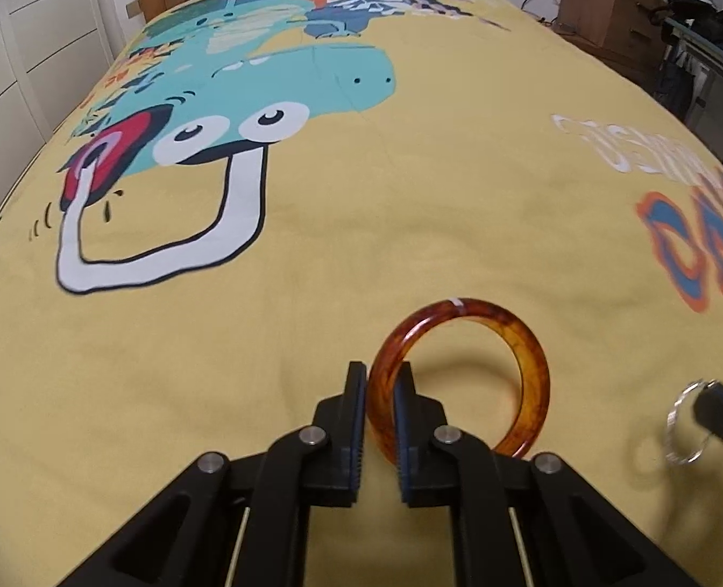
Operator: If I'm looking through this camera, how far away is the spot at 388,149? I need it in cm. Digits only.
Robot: 23.2
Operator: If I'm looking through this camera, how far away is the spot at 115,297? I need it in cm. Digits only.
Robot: 18.5
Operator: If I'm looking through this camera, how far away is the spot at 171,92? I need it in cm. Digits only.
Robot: 36.3
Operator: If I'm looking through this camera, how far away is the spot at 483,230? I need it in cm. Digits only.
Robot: 18.8
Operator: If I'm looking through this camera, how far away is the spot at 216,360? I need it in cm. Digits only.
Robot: 16.0
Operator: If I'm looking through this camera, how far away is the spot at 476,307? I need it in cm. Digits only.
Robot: 12.1
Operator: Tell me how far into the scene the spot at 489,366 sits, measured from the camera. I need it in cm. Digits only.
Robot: 15.1
